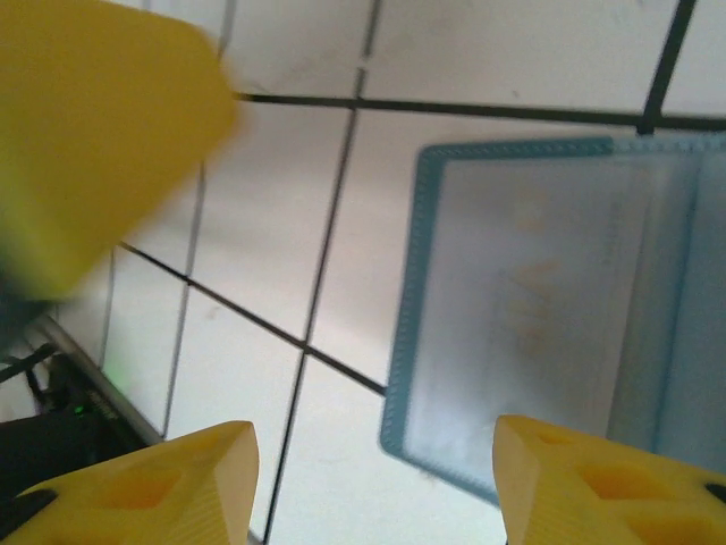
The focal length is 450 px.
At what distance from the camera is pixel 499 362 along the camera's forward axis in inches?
5.31

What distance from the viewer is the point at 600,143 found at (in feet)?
0.384

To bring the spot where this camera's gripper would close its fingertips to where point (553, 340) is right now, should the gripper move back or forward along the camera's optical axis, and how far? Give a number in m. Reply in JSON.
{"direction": "forward", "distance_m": 0.032}

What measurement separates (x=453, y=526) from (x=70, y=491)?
0.388 feet

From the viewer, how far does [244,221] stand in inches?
8.55

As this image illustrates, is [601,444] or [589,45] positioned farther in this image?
[589,45]

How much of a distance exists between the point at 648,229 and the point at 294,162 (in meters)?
0.136

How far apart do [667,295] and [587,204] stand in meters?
0.030

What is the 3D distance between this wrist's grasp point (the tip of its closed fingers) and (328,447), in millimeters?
96

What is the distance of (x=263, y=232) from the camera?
0.681 ft

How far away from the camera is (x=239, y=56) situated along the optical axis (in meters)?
0.220

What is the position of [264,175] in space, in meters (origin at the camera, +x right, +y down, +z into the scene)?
(-0.045, -0.047, 0.207)

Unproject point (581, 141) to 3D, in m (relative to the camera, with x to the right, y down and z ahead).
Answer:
(0.059, -0.037, 0.120)

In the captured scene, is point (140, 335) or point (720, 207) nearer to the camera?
point (720, 207)

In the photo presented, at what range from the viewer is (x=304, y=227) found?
7.48 inches

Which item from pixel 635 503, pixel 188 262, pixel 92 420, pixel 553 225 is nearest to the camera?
pixel 635 503

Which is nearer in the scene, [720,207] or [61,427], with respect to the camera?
[720,207]

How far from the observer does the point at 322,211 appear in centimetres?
18.3

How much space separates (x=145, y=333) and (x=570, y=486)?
10.98 inches

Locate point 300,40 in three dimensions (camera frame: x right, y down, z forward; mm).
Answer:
(-27, -102, 192)

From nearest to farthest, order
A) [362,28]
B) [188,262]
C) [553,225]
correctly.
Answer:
1. [553,225]
2. [362,28]
3. [188,262]

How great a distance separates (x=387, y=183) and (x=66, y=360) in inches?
13.57

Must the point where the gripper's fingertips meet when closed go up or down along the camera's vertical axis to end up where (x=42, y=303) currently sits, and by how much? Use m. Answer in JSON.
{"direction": "up", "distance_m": 0.032}

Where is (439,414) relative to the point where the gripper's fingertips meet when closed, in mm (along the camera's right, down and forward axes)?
(23, 11, 55)

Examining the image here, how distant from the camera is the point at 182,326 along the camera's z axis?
0.257 meters

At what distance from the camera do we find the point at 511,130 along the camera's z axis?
0.133 m

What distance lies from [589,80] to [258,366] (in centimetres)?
17.1
